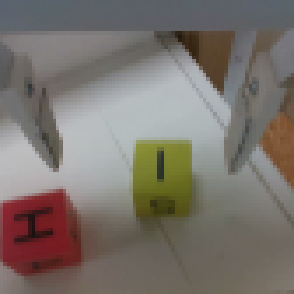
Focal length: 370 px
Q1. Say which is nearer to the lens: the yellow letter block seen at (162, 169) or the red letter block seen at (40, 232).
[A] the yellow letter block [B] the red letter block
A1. B

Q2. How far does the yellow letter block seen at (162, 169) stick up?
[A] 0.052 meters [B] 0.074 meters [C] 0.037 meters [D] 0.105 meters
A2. C

